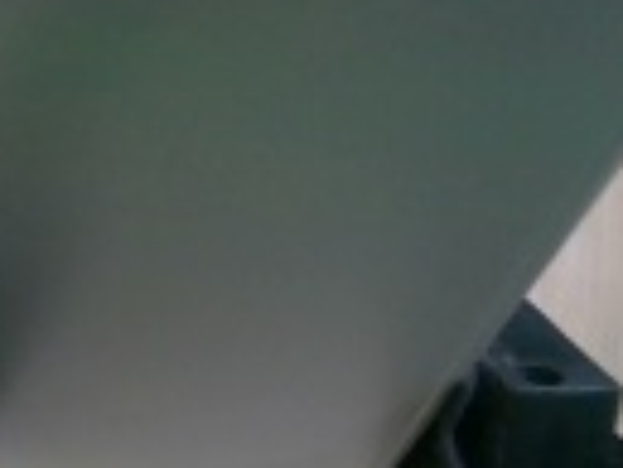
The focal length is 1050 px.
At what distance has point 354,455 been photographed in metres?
0.090

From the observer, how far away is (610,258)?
40.6 cm

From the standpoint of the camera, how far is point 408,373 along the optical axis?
8.0 cm

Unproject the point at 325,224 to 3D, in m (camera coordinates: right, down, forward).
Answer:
(0.001, -0.001, 0.067)

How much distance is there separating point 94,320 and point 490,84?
3.6 cm

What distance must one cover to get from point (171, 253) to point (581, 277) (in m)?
0.336

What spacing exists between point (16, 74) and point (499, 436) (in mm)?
46

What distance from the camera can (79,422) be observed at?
91 mm

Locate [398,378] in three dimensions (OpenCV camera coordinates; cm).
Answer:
(0.6, 1.1, 8.1)

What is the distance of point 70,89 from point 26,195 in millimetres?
11

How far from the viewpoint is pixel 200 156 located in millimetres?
63

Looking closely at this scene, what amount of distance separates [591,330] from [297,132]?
323 millimetres

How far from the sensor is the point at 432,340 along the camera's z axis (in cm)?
7.6

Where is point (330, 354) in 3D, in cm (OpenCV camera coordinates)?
(0.1, 0.9, 7.9)

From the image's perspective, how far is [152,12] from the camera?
0.181 feet

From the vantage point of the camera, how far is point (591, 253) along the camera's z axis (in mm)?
408

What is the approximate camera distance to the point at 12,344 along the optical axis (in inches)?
3.24

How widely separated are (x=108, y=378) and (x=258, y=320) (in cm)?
1.6
